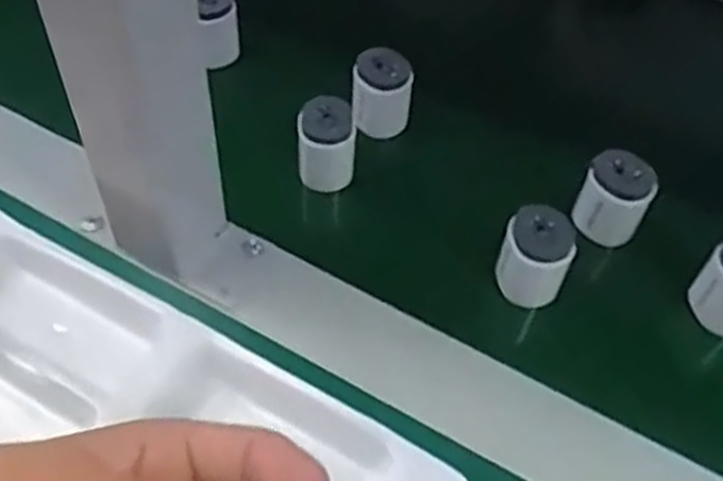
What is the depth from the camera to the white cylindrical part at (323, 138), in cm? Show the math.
Edges: (325, 95), (325, 194)
True size across the line of sight ≈ 5.0 cm
Size in pixels = 194 − 95 = 99 px
Focal length ≈ 850 px
Distance = focal length × true size ÷ size in pixels = 850 × 5.0 ÷ 99 = 42.9 cm
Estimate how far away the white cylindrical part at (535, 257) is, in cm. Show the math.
Edges: (535, 204), (535, 310)
True size across the line of sight ≈ 4.8 cm
Size in pixels = 310 − 204 = 106 px
Distance = focal length × true size ÷ size in pixels = 850 × 4.8 ÷ 106 = 38.5 cm
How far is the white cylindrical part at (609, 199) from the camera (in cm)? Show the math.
Edges: (635, 154), (591, 242)
True size across the line of sight ≈ 4.7 cm
Size in pixels = √((635 − 591)² + (242 − 154)²) = 98 px
Distance = focal length × true size ÷ size in pixels = 850 × 4.7 ÷ 98 = 40.8 cm
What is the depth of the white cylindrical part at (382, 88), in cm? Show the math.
Edges: (382, 46), (380, 140)
True size across the line of sight ≈ 5.0 cm
Size in pixels = √((382 − 380)² + (140 − 46)²) = 94 px
Distance = focal length × true size ÷ size in pixels = 850 × 5.0 ÷ 94 = 45.2 cm
